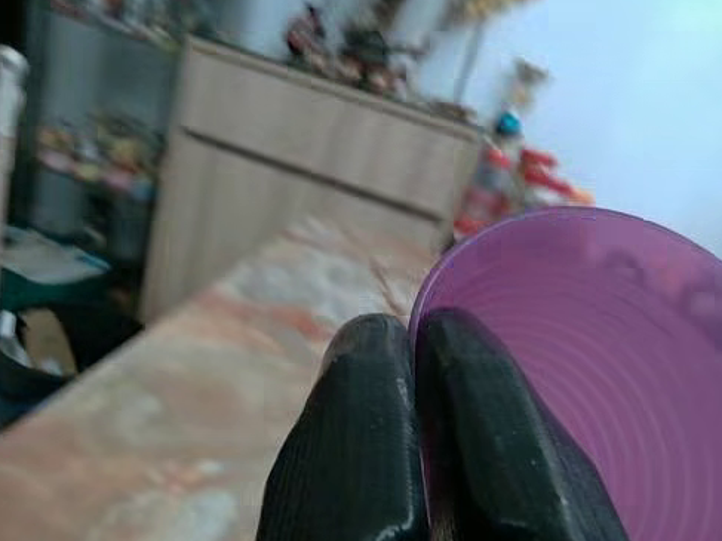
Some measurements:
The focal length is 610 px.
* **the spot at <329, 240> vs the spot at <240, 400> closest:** the spot at <240, 400>
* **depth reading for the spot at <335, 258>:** 28 inches
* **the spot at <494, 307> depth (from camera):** 5 inches
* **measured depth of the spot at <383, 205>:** 43 inches
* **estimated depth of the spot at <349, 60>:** 44 inches
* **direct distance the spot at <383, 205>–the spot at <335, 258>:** 16 inches
